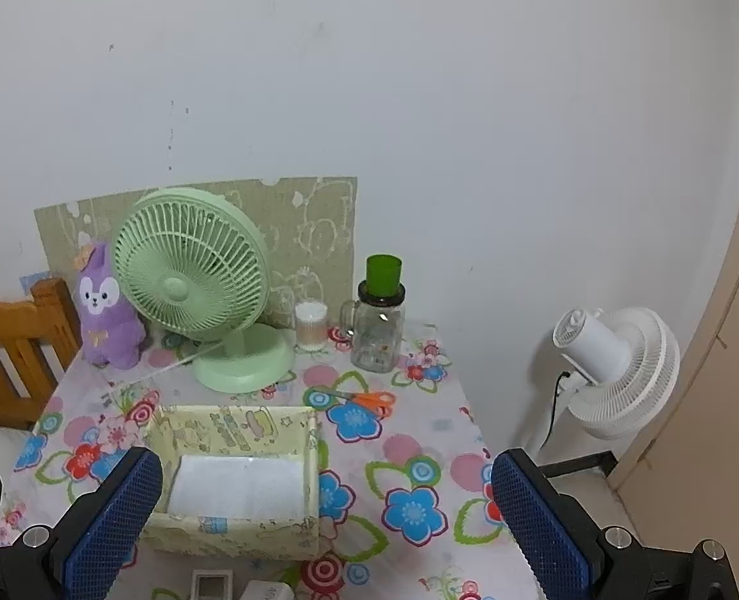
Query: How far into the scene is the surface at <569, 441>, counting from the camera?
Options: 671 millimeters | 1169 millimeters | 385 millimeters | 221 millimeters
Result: 1169 millimeters
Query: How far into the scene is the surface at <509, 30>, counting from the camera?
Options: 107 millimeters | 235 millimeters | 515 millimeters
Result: 515 millimeters
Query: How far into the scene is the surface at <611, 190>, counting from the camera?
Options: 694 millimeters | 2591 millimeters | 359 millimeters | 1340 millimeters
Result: 694 millimeters
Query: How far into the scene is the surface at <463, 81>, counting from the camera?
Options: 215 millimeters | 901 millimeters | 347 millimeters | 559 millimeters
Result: 559 millimeters
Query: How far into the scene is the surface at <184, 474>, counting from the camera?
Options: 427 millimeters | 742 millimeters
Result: 427 millimeters
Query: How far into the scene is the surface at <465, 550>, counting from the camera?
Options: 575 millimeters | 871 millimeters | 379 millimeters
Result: 379 millimeters
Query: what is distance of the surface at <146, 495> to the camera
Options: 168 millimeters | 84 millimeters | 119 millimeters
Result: 84 millimeters
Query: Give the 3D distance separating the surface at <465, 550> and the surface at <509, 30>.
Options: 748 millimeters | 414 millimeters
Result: 748 millimeters
